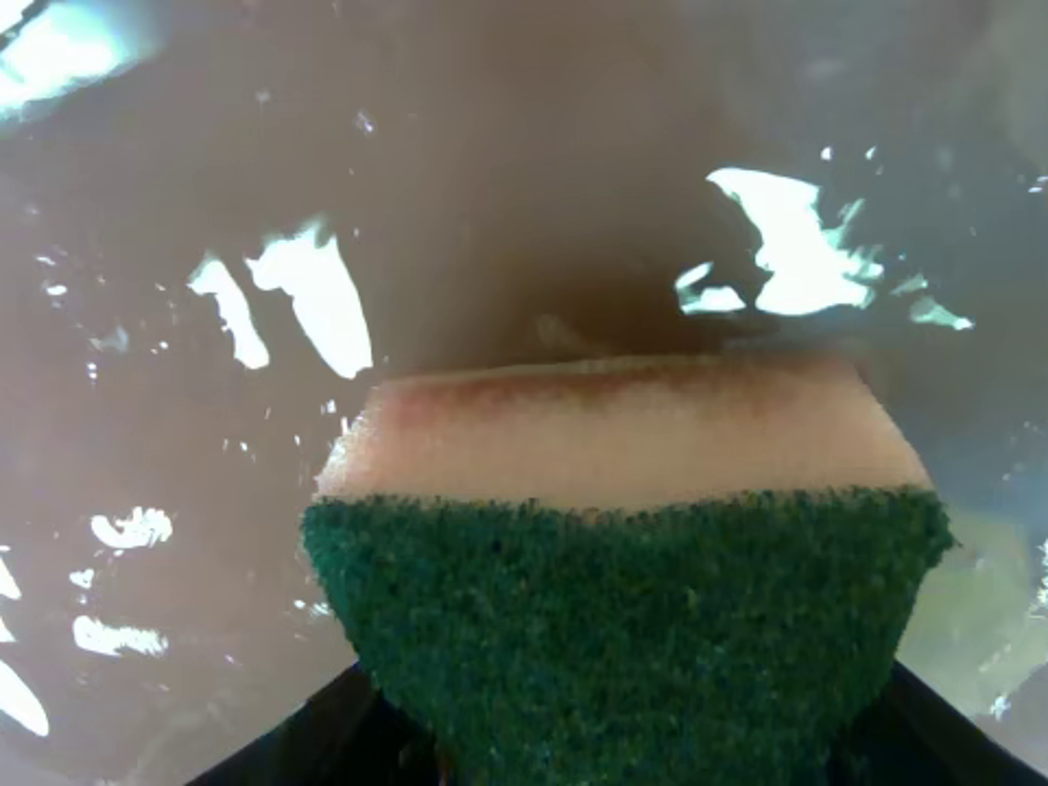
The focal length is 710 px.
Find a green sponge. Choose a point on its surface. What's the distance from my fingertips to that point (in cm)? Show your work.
Where the fingertips would meet: at (621, 646), depth: about 9.5 cm
Green sponge: at (614, 647), depth: about 6.3 cm
Ahead = object depth - fingertip depth = 6.3 - 9.5 = -3.2 cm
Right of the fingertips: about 0.0 cm
Down from the fingertips: about -1.1 cm
Distance = sqrt(ahead^2 + right^2 + down^2) = sqrt((-3.2)^2 + 0.0^2 + (-1.1)^2) = 3.4 cm
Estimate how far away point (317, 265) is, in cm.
7.4
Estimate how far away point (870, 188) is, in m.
0.073
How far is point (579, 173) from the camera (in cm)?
7.2
